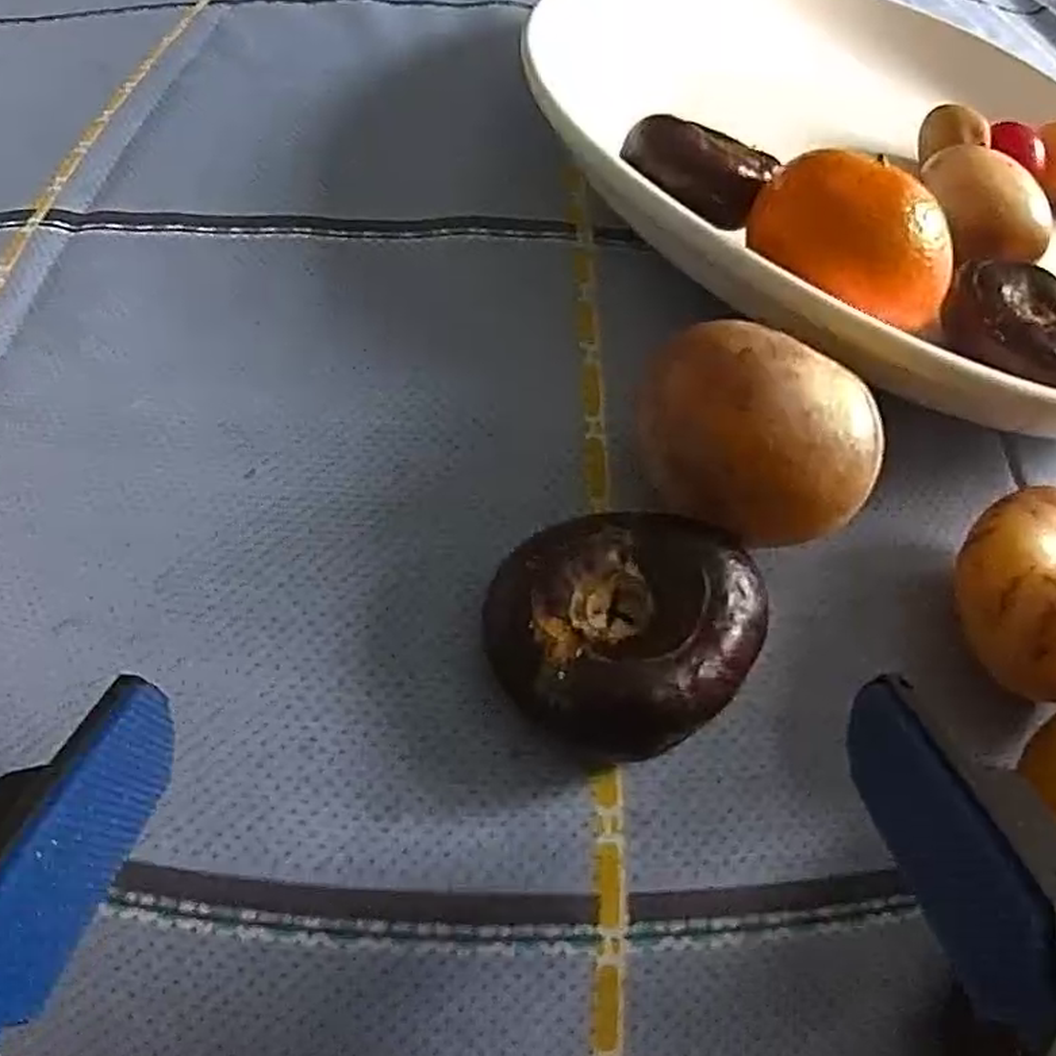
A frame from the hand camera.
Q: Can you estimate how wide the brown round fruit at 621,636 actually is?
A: Just about 1.7 inches.
